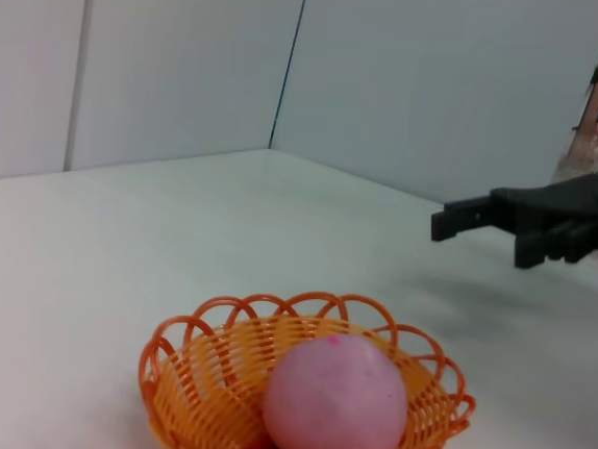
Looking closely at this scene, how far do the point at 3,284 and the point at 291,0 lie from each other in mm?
569

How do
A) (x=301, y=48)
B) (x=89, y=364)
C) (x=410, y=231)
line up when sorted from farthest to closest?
(x=301, y=48)
(x=410, y=231)
(x=89, y=364)

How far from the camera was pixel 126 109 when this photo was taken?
24.97 inches

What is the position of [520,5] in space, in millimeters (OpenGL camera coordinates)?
(261, 259, -763)

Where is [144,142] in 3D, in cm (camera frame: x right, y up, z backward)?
(-16.5, 8.8, -67.6)

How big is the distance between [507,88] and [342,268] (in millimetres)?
387

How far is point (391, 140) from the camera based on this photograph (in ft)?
2.856

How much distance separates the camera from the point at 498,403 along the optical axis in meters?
0.397

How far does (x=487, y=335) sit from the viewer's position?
1.609ft

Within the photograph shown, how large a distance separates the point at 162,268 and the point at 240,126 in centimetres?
40.6

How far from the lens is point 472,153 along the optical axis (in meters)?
0.828

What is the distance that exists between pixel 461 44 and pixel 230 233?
1.402 ft

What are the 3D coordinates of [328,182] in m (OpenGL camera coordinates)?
(0.039, 0.054, -0.823)

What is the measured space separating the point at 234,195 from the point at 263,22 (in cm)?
24.5

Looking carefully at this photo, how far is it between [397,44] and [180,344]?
0.596 metres

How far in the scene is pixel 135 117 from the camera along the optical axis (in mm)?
649

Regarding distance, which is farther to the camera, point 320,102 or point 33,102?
point 320,102

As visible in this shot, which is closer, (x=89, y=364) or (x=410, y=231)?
(x=89, y=364)

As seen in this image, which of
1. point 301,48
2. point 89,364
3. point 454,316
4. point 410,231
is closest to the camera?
point 89,364

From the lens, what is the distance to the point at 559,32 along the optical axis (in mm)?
751

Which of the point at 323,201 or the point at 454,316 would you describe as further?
the point at 323,201

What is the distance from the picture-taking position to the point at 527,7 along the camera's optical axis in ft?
2.494

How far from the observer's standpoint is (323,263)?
0.546 meters
